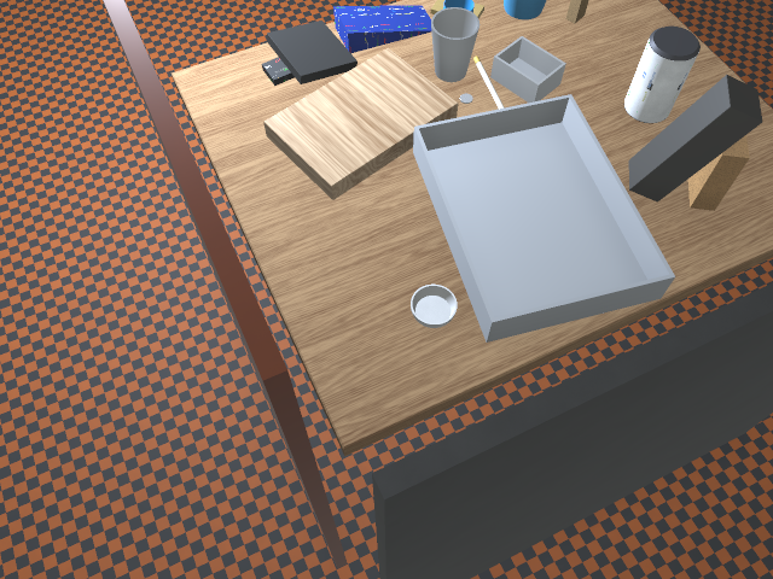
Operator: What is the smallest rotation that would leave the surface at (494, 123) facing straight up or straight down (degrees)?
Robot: Approximately 90°
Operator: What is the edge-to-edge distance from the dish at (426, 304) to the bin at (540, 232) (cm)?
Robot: Approximately 2.1 cm
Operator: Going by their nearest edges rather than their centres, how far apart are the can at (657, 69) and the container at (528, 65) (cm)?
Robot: Approximately 9.6 cm
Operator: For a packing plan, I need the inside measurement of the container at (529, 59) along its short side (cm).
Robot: Approximately 5.6 cm
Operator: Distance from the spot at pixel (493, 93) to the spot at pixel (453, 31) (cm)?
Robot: Approximately 10.9 cm
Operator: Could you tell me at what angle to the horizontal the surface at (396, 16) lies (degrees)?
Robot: Approximately 15°
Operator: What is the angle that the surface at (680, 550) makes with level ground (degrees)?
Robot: Approximately 0°
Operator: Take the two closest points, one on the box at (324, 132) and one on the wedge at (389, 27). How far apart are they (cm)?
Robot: Approximately 4.2 cm
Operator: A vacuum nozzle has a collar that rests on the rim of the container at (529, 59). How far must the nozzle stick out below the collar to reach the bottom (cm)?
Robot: Approximately 3.6 cm
